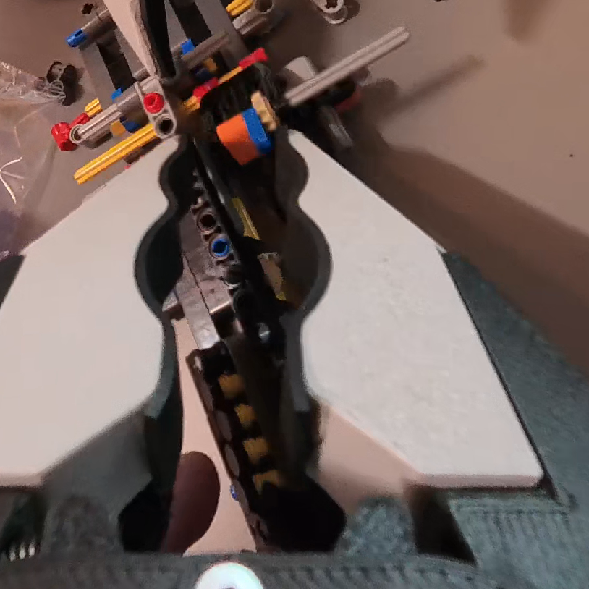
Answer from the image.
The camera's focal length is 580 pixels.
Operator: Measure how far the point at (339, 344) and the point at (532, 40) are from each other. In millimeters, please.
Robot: Close to 134 millimeters.
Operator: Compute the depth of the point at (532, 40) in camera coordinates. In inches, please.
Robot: I'd estimate 7 inches.
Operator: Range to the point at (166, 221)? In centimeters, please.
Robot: The point at (166, 221) sits about 10 centimeters away.
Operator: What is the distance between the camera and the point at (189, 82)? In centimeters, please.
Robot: It's roughly 16 centimeters from the lens.
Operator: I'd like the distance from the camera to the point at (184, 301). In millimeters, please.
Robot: It's 154 millimeters away.
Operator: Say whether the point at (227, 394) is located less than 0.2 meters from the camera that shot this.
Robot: yep
